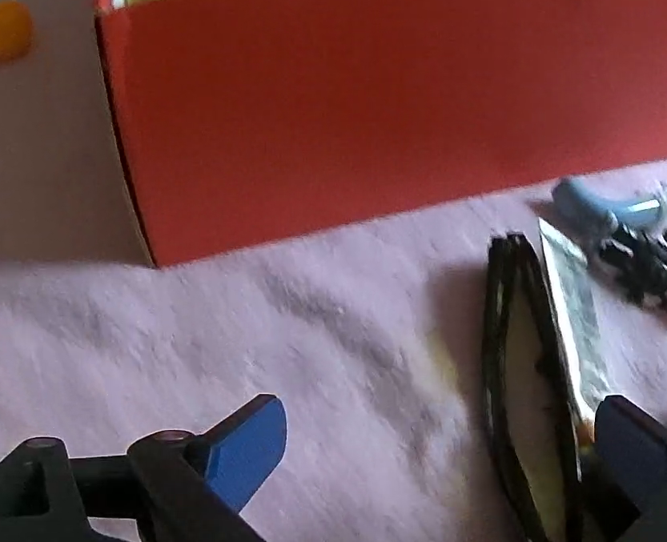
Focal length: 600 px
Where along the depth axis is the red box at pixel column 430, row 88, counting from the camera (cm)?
Around 22.1 cm.

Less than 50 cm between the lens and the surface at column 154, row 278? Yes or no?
Yes.

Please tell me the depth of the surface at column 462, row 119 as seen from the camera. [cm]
Around 23.9 cm.

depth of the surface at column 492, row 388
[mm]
Around 217 mm.

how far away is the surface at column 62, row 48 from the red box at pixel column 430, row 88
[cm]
Around 26.5 cm.

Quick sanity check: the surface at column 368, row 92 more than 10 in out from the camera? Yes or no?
No.

